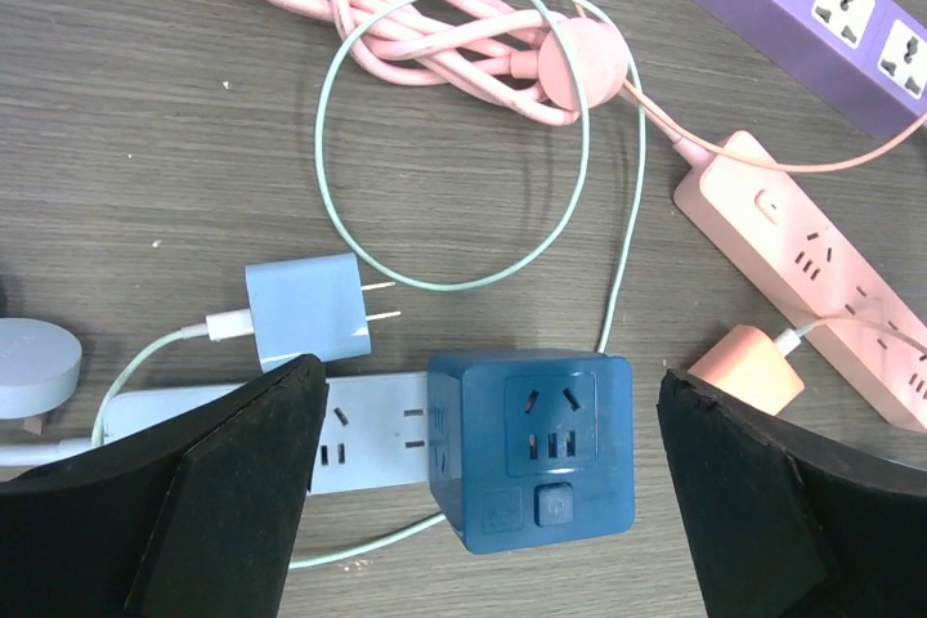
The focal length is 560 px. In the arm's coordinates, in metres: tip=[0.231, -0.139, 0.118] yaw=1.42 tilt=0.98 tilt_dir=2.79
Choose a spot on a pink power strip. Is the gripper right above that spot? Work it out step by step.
Pink power strip: pixel (742, 200)
Where the gripper would land: (473, 376)
Offset right in the image ≈ 0.149 m
Offset up in the image ≈ 0.082 m
Image right, in the arm's axes = (cos(yaw), sin(yaw)) = (cos(1.42), sin(1.42)) = (0.150, 0.989)
Image up, in the arm's axes = (-sin(yaw), cos(yaw)) = (-0.989, 0.150)
Move = offset right * image right + offset up * image up = 0.149 * (0.150, 0.989) + 0.082 * (-0.989, 0.150) = (-0.059, 0.160) m
New position = tip + move = (0.231, -0.139) + (-0.059, 0.160) = (0.172, 0.021) m
Distance to move = sqrt((-0.059)^2 + 0.160^2) = 0.171 m
Lined up (within 0.02 m)? 0.171 >= 0.02, so no
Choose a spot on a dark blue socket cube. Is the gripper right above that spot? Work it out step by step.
Dark blue socket cube: pixel (529, 406)
Where the gripper would land: (473, 376)
Offset right in the image ≈ 0.018 m
Offset up in the image ≈ -0.009 m
Image right, in the arm's axes = (cos(yaw), sin(yaw)) = (cos(1.42), sin(1.42)) = (0.150, 0.989)
Image up, in the arm's axes = (-sin(yaw), cos(yaw)) = (-0.989, 0.150)
Move = offset right * image right + offset up * image up = 0.018 * (0.150, 0.989) + (-0.009) * (-0.989, 0.150) = (0.012, 0.016) m
New position = tip + move = (0.231, -0.139) + (0.012, 0.016) = (0.243, -0.123) m
Distance to move = sqrt(0.012^2 + 0.016^2) = 0.02000 m
Lined up (within 0.02 m)? 0.02000 >= 0.02, so no
